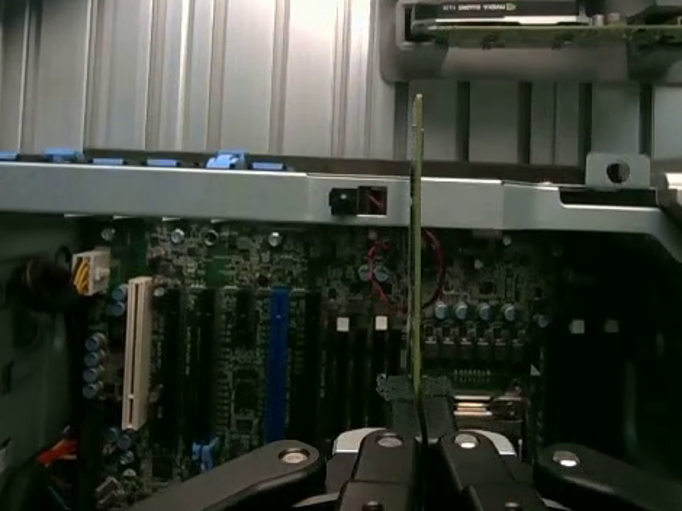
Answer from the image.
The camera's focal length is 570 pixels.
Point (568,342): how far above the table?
about 0.021 meters
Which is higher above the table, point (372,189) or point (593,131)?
point (372,189)
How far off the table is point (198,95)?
about 0.000 meters
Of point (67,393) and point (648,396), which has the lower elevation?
point (67,393)
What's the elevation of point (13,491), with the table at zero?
about 0.076 meters
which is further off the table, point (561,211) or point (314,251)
point (561,211)
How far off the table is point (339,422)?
about 0.017 meters
